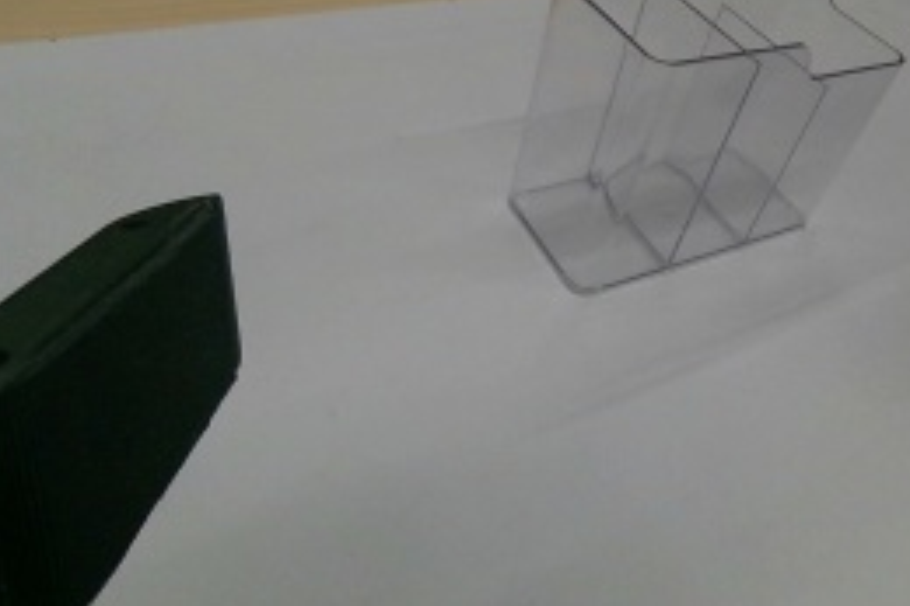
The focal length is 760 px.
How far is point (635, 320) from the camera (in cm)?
27.9
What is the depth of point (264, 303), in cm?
25.4
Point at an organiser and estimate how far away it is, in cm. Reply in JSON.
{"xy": [715, 78], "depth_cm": 22.9}
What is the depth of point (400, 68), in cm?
37.0
